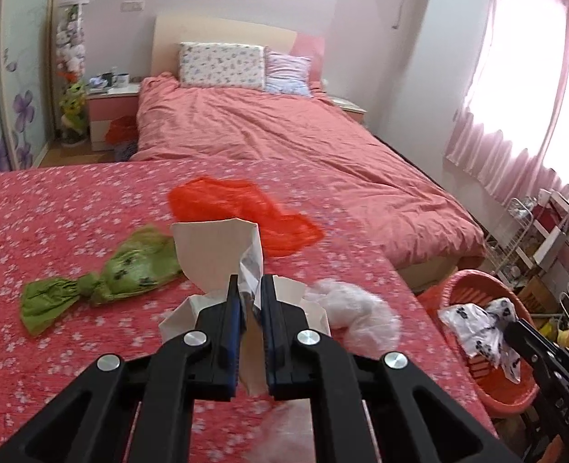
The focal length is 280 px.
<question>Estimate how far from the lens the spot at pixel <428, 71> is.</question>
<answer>About 2493 millimetres from the camera.</answer>
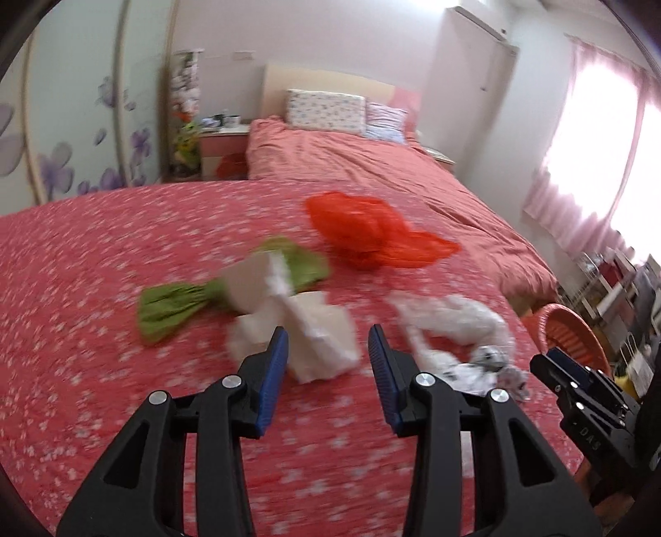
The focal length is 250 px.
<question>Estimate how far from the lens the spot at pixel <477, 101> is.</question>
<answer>About 2248 millimetres from the camera.</answer>
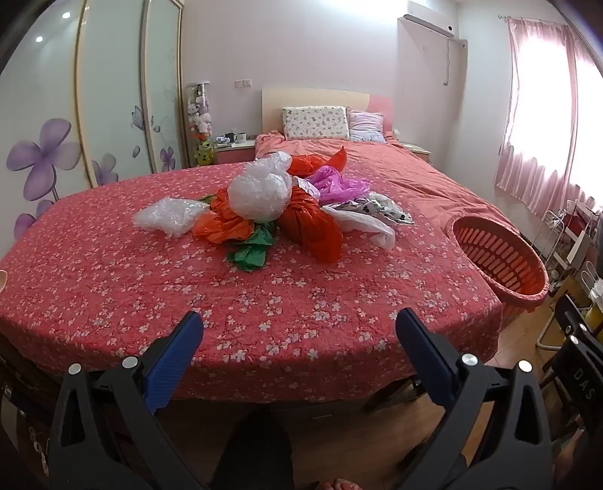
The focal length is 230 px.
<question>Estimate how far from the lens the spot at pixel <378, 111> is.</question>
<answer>About 2337 millimetres from the camera.</answer>
